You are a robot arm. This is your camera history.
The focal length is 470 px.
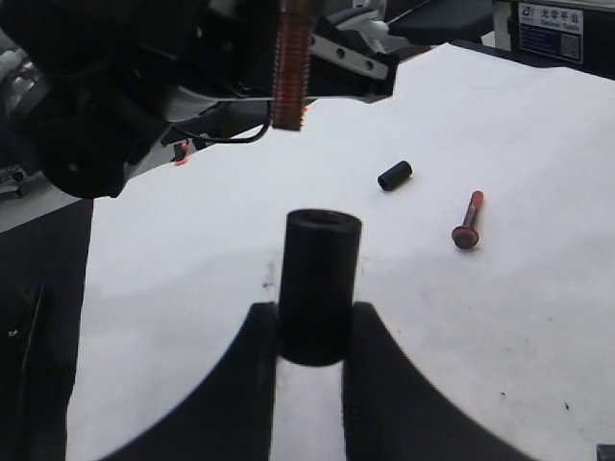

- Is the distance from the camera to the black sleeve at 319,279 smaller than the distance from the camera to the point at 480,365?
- yep
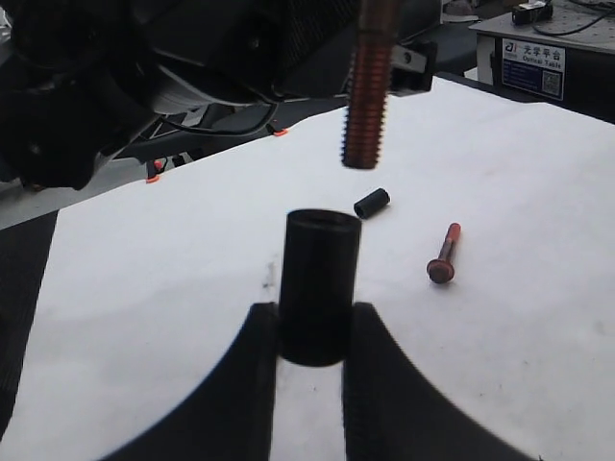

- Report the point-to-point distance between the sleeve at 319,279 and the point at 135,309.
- 357 millimetres
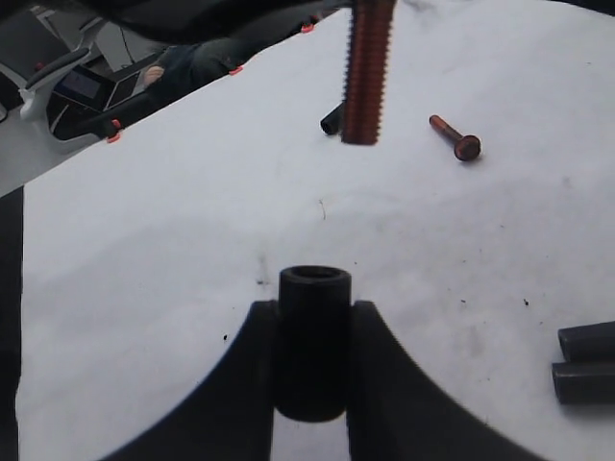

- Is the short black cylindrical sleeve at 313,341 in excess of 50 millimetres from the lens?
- yep
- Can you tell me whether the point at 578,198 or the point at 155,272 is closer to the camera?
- the point at 578,198
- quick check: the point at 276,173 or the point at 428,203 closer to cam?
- the point at 428,203
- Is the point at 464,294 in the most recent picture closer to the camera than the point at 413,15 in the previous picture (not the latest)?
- yep
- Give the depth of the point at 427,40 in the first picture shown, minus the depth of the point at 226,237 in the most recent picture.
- 1291 millimetres
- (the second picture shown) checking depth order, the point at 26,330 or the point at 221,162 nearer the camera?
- the point at 26,330
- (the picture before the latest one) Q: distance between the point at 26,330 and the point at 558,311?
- 437 millimetres
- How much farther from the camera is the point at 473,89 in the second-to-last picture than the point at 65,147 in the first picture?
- 430 millimetres
